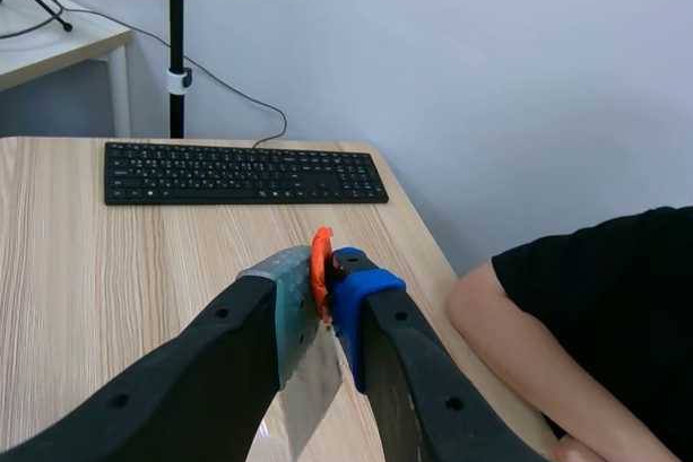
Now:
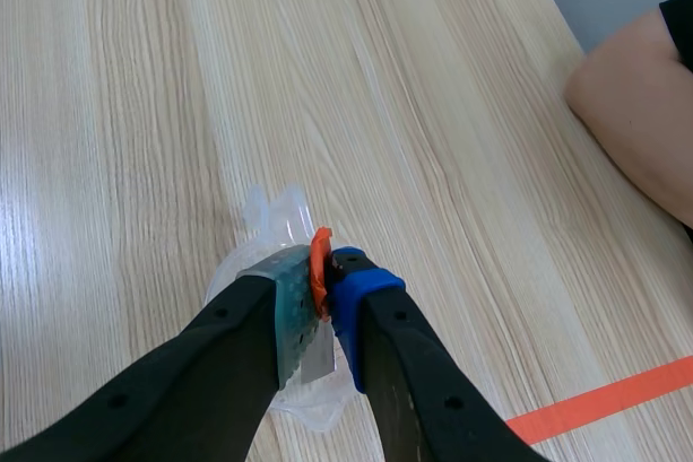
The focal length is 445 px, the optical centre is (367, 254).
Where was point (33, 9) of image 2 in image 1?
[55, 266]
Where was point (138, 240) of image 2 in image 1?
hidden
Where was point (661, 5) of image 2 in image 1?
[493, 258]
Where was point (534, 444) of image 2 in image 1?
out of view
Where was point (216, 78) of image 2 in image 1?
[190, 312]
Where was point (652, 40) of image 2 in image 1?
[490, 282]
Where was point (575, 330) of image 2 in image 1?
out of view
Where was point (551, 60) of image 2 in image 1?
[433, 284]
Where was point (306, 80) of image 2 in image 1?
hidden
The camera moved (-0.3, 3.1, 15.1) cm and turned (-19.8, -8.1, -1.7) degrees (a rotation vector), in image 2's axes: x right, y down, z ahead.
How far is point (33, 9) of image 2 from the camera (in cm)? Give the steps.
Same point in image 1: (55, 266)
Lens distortion: small
With the camera's turn undone = (55, 266) rotated by (19.8, 8.1, 1.7) degrees = (130, 104)
Shift in x = 130 − 33 = 97 px
Pixels from centre = 130 − 367 = -237 px
Depth = (focal length × move right − pixels from centre × move ahead) ÷ shift = (445 × (-0.3) − (-237) × 15.1) ÷ 97 = (-133.5 − (-3578.7)) ÷ 97 = 3445.2 ÷ 97 = 35.5 cm
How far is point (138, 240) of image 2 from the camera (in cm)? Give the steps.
Same point in image 1: hidden, so can't triangulate
Estimated depth ≈ 30.7 cm
